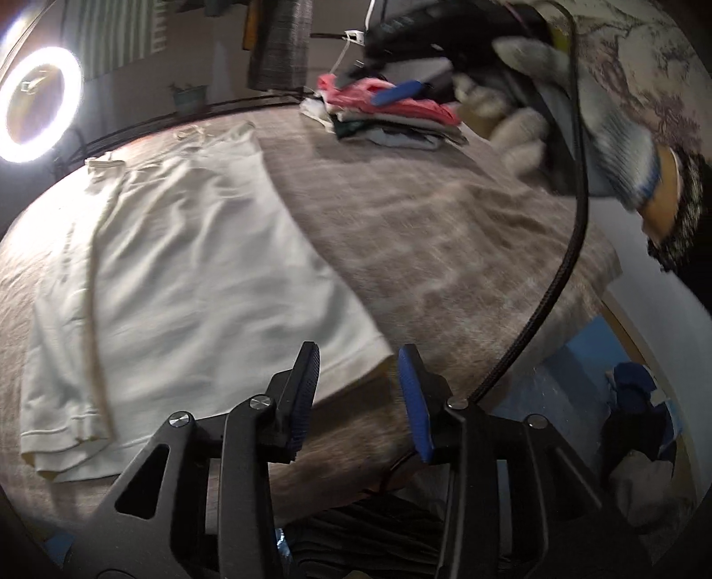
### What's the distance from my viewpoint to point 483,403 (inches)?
approx. 5.7 in

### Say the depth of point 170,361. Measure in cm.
approx. 13.0 cm

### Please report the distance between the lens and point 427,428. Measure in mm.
approx. 71 mm

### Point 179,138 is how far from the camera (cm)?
approx. 36.4 cm

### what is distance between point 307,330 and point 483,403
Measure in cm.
approx. 11.9 cm

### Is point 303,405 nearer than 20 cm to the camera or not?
yes

